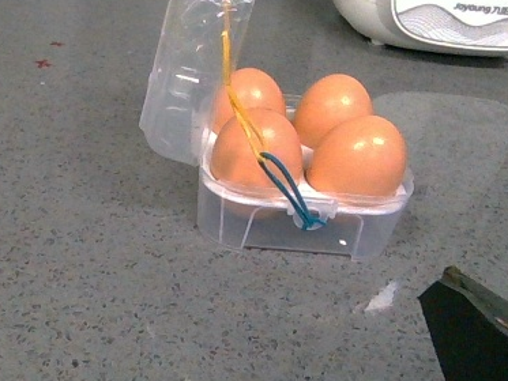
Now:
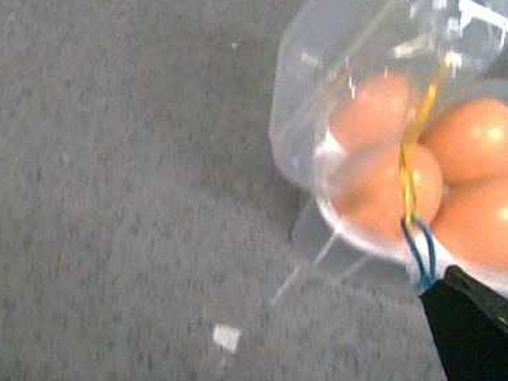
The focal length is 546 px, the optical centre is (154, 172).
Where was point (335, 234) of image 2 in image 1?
[223, 201]
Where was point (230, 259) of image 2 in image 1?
[141, 249]
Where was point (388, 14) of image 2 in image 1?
out of view
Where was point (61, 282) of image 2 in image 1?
out of view
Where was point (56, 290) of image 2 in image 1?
out of view
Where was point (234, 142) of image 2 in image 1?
[140, 165]
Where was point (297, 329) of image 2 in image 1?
[207, 291]
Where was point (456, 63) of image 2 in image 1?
[231, 6]
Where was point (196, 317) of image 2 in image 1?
[111, 296]
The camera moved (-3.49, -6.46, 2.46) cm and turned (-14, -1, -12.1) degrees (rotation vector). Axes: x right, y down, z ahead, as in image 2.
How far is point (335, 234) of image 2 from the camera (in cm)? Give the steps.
In image 1: (223, 201)
Lens distortion: small
With the camera's turn undone = (223, 201) rotated by (14, 1, 12.1) degrees = (240, 82)
Parallax in y = 82 - 234 = -152 px
Pixels from centre = 82 - 172 = -90 px
Depth = (focal length * move down - pixels from centre * move ahead) / parallax = (546 * (-6.46) - (-90) * 2.46) / (-152) = (-3527.16 - (-221.4)) / (-152) = -3305.76 / (-152) = 21.7 cm
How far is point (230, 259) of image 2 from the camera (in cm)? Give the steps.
In image 1: (141, 249)
Lens distortion: small
With the camera's turn undone = (141, 249) rotated by (14, 1, 12.1) degrees = (149, 112)
Parallax in y = 112 - 259 = -147 px
Pixels from centre = 112 - 172 = -60 px
Depth = (focal length * move down - pixels from centre * move ahead) / parallax = (546 * (-6.46) - (-60) * 2.46) / (-147) = (-3527.16 - (-147.6)) / (-147) = -3379.56 / (-147) = 23.0 cm
